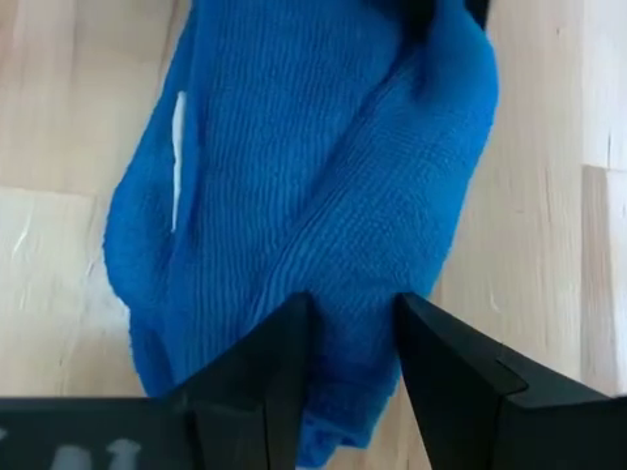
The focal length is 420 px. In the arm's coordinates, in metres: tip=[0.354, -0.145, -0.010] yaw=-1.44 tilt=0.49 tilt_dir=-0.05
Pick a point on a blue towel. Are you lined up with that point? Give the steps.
Blue towel: pixel (319, 196)
Going straight down, the gripper lands at: (348, 313)
Error right in the picture ≈ -0.008 m
Error up in the picture ≈ 0.031 m
Picture right, in the arm's axes = (cos(yaw), sin(yaw)) = (cos(-1.44), sin(-1.44)) = (0.130, -0.991)
Picture up, in the arm's axes = (-sin(yaw), cos(yaw)) = (0.991, 0.130)
Move = error right × picture right + error up × picture up = -0.008 × (0.130, -0.991) + 0.031 × (0.991, 0.130) = (0.030, 0.012) m
New position = tip + move = (0.354, -0.145) + (0.030, 0.012) = (0.384, -0.133) m
Length of the move = √(0.030² + 0.012²) = 0.032 m
Lined up (within 0.02 m)? 0.032 ≥ 0.02, so no
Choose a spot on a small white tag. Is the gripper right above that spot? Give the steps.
Small white tag: pixel (176, 144)
Going straight down, the gripper lands at: (348, 313)
Error right in the picture ≈ -0.047 m
Error up in the picture ≈ 0.048 m
Picture right, in the arm's axes = (cos(yaw), sin(yaw)) = (cos(-1.44), sin(-1.44)) = (0.130, -0.991)
Picture up, in the arm's axes = (-sin(yaw), cos(yaw)) = (0.991, 0.130)
Move = error right × picture right + error up × picture up = -0.047 × (0.130, -0.991) + 0.048 × (0.991, 0.130) = (0.041, 0.053) m
New position = tip + move = (0.354, -0.145) + (0.041, 0.053) = (0.395, -0.092) m
Length of the move = √(0.041² + 0.053²) = 0.067 m
Lined up (within 0.02 m)? 0.067 ≥ 0.02, so no
